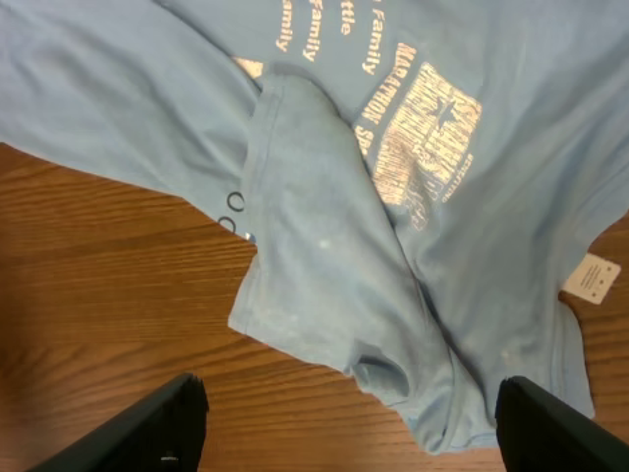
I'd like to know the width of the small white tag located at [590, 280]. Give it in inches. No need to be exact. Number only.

1

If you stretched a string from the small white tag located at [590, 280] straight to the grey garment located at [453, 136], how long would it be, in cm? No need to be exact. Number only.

12

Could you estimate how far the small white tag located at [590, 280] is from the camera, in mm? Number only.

257

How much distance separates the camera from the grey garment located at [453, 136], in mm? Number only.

264

